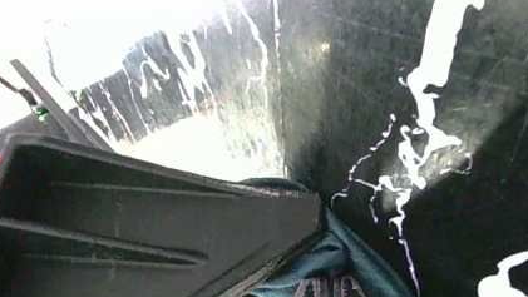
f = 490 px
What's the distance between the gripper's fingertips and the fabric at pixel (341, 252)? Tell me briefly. From the fingertips, the distance to the fabric at pixel (341, 252) comes to 17 mm.
